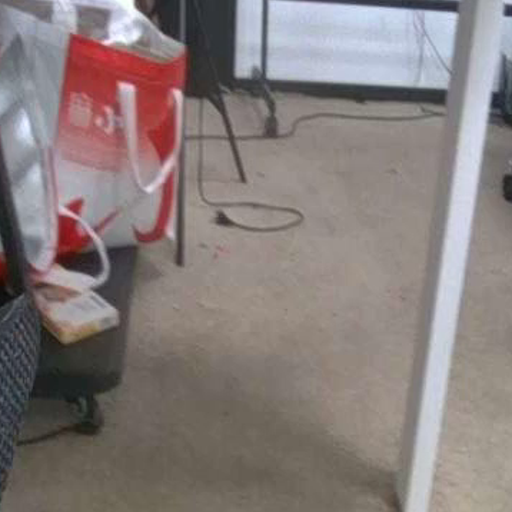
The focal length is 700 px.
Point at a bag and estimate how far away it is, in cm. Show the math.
Position in the image: (105, 70)
Endpoints: (46, 121), (184, 77)
Span in pixels = √((184 − 46)² + (121 − 77)²) = 145 px
Physical span ≈ 23.3 cm
Distance = focal length × physical span / span in pixels = 700 × 23.3 / 145 = 112.5 cm
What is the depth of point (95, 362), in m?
0.963
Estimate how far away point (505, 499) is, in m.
0.948
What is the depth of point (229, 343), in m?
1.214
